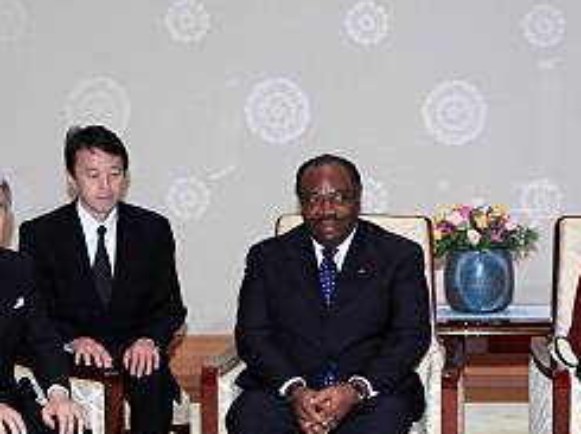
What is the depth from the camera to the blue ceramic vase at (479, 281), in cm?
589.5
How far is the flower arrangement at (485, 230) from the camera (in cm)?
593.0
